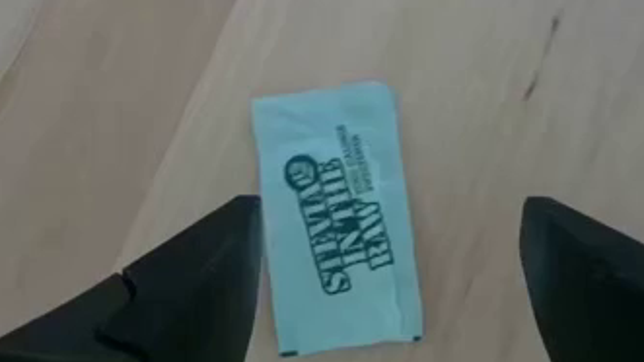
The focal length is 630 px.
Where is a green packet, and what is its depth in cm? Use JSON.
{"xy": [341, 261], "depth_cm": 15.1}
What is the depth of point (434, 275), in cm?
14.8
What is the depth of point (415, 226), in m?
0.15
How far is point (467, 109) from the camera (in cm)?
15.2
